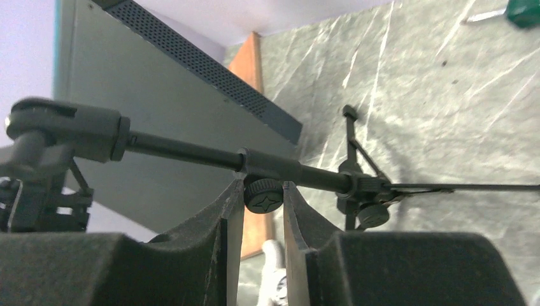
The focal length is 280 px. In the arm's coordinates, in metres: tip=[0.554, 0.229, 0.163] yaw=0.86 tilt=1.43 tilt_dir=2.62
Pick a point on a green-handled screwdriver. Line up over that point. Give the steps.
Green-handled screwdriver: pixel (520, 13)
Going straight down, the gripper lands at: (369, 211)
Gap right in the picture ≈ 0.115 m
Gap up in the picture ≈ 0.111 m
Picture right, in the arm's axes = (cos(yaw), sin(yaw)) = (cos(0.86), sin(0.86)) = (0.652, 0.758)
Picture up, in the arm's axes = (-sin(yaw), cos(yaw)) = (-0.758, 0.652)
Move = gap right × picture right + gap up × picture up = 0.115 × (0.652, 0.758) + 0.111 × (-0.758, 0.652) = (-0.009, 0.160) m
Target = tip + move = (0.554, 0.229) + (-0.009, 0.160) = (0.545, 0.389) m
Length of the move = √((-0.009)² + 0.160²) = 0.160 m
Already lined up (within 0.02 m)? 0.160 ≥ 0.02, so no
